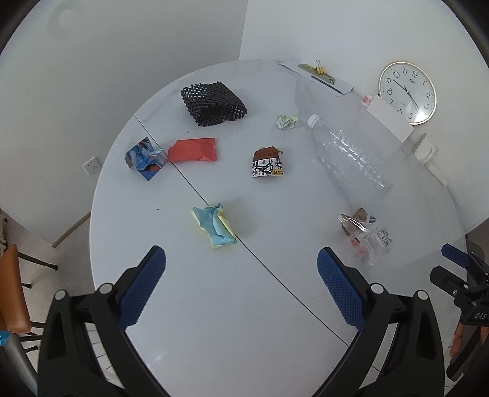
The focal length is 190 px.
To pick up the brown-and-white snack wrapper near (267, 162), how wide is it across? If it isn't there, say skip.
Answer:
Close to 4.7 cm.
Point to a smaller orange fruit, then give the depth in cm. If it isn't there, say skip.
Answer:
skip
Find a blue printed wrapper. Give the pixel, then the depth in cm. If it isn't there, say skip.
Answer:
(145, 158), 27.5 cm
Is there a small green paper wad in this image? Reply YES or NO.
Answer:
YES
